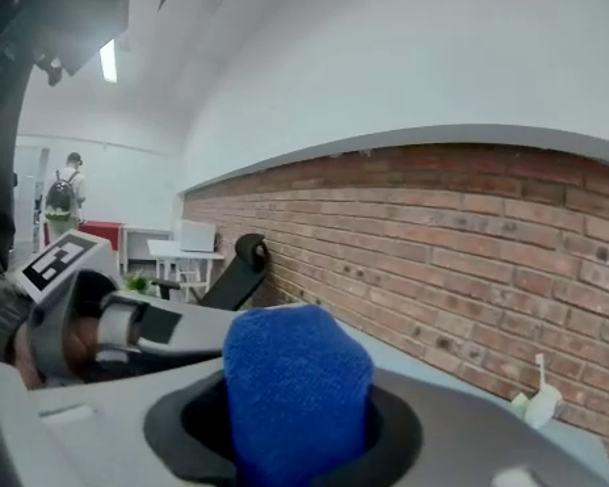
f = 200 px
sensor-to-cloth at (x=297, y=387) distance (meters): 0.06
sensor-to-surface at (x=139, y=177) distance (meters): 2.76
sensor-to-surface at (x=358, y=172) distance (meters): 0.78
sensor-to-surface at (x=127, y=246) distance (meters): 2.71
